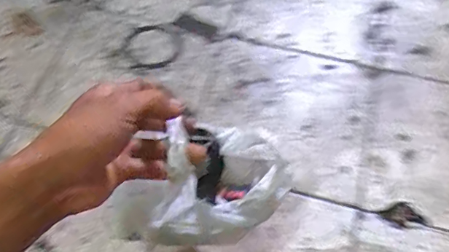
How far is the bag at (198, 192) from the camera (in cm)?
49.3
